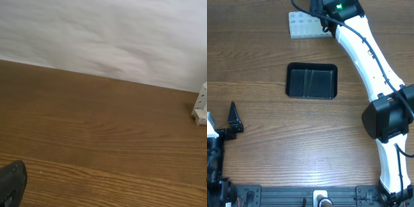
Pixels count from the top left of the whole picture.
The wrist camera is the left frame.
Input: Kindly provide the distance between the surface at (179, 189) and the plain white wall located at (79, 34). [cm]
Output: I get 49.6 cm.
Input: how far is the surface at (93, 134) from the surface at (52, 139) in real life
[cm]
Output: Straight line: 7.8 cm.
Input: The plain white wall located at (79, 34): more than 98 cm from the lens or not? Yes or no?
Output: no
